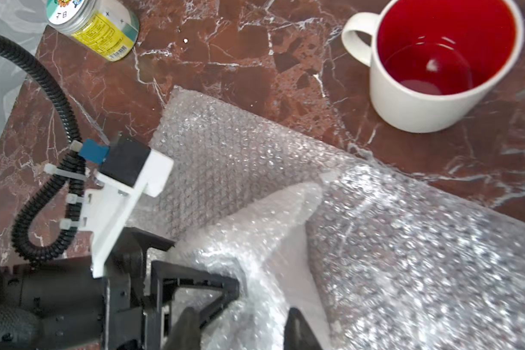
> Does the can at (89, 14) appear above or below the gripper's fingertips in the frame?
above
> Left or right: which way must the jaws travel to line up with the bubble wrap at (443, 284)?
right
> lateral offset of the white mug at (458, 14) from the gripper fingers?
right 16.2 centimetres
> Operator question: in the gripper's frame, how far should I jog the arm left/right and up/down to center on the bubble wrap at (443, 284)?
right 16.3 centimetres / down 10.1 centimetres
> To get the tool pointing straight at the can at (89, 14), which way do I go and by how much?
left 18.7 centimetres / up 7.3 centimetres
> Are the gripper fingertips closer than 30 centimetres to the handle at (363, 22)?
yes
